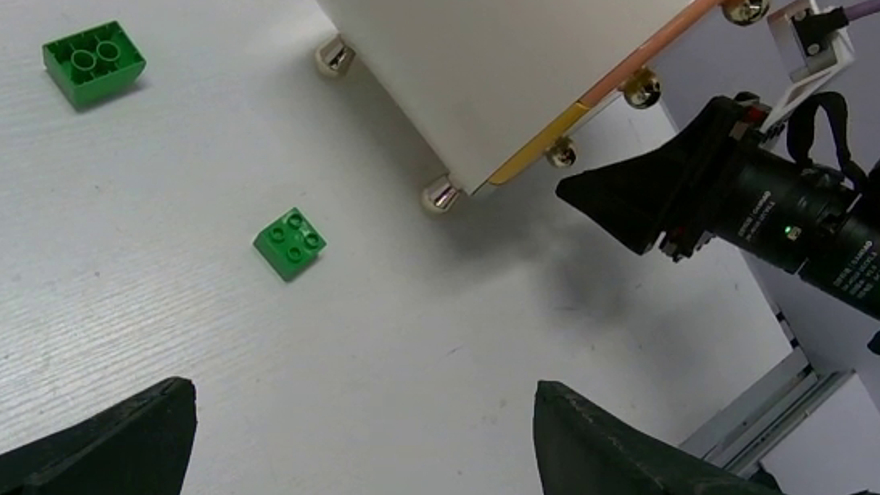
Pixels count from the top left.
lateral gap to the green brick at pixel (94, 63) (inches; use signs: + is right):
-6.6
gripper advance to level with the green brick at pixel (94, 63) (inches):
10.6
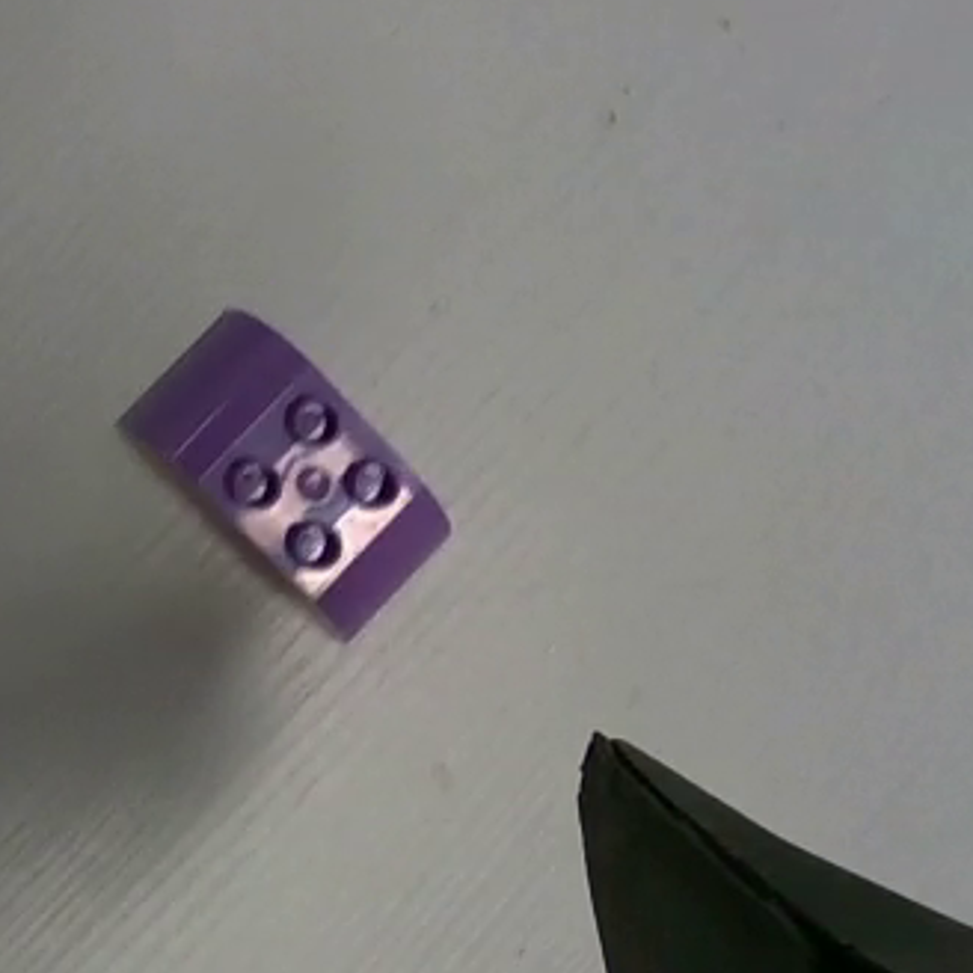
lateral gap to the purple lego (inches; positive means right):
-0.3
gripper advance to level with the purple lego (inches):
3.3
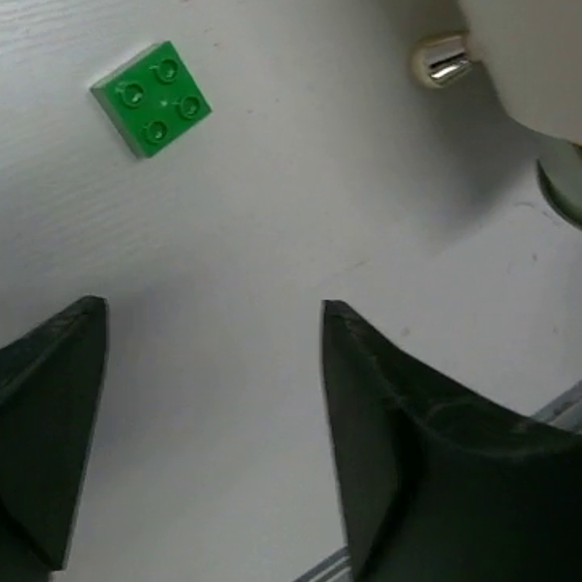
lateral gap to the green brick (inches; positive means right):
-1.0
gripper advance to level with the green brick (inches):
4.3
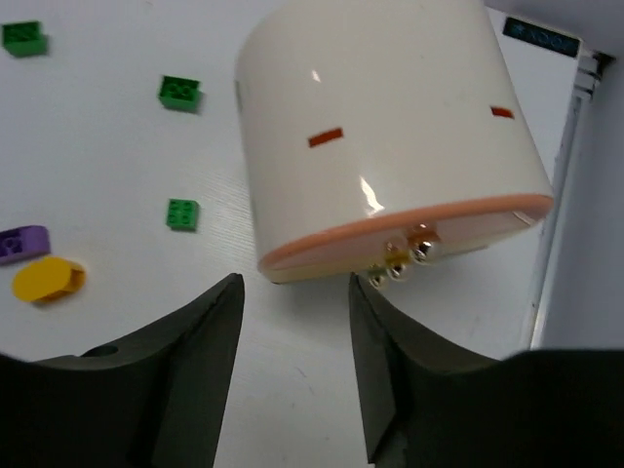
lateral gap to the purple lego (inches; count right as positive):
-12.7
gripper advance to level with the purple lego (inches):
7.2
